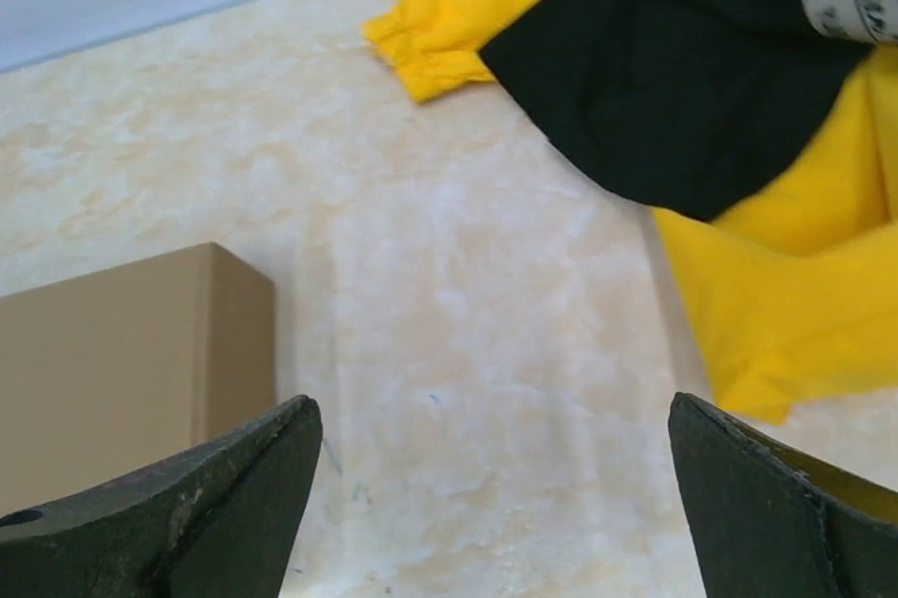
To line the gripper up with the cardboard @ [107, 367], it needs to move 8.1in left.
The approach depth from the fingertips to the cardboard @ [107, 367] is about 3.9in.
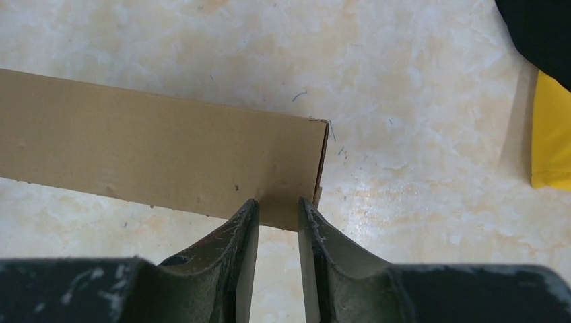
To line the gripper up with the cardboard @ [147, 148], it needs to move 2.8in left.
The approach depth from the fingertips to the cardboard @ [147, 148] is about 1.1in.
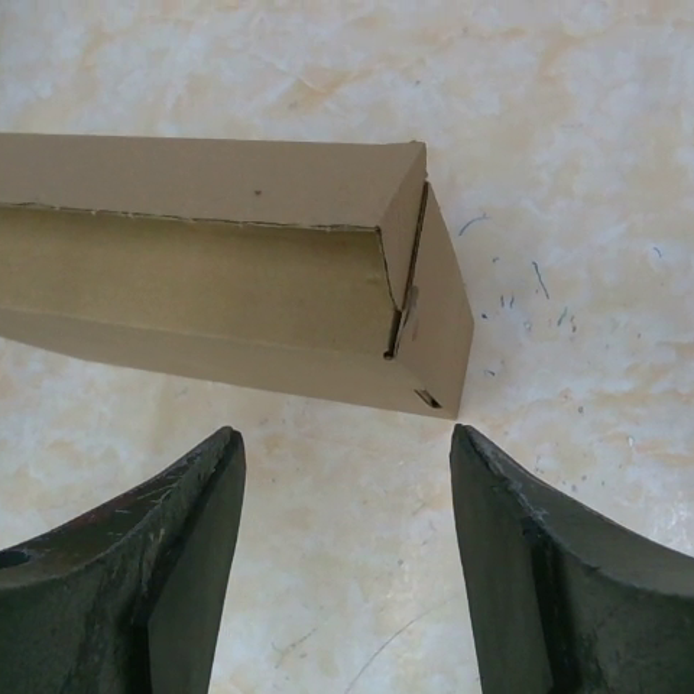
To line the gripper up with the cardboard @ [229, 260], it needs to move 1.6in left.
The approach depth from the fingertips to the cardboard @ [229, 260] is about 3.1in.
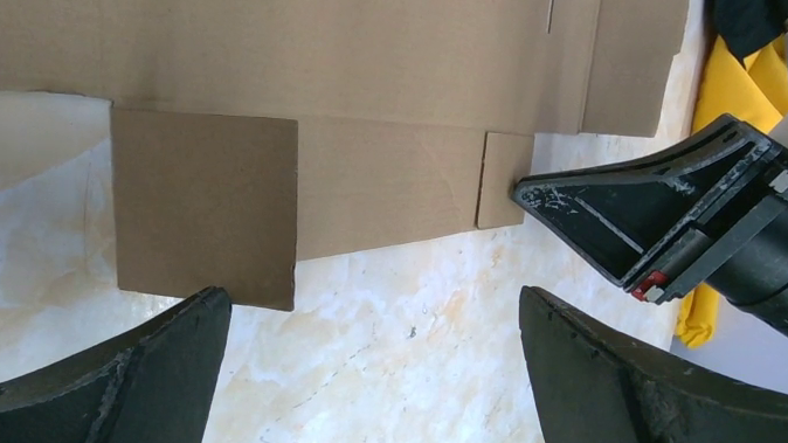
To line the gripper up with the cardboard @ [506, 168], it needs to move 3.2in right.
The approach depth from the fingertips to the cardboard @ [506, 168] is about 5.8in.
